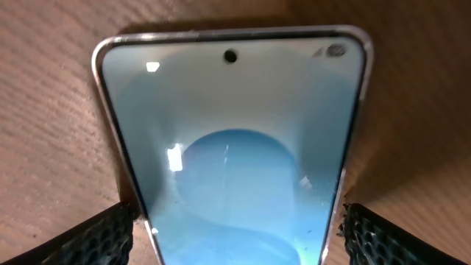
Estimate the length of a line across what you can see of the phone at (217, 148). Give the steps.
Actual size: about 7.3 cm
Opposite edges: (120, 152), (348, 143)
Size in pixels = sqrt((348 - 120)^2 + (152 - 143)^2) = 228 px
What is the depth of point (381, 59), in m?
0.067
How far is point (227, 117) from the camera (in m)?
0.069
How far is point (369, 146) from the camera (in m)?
0.082
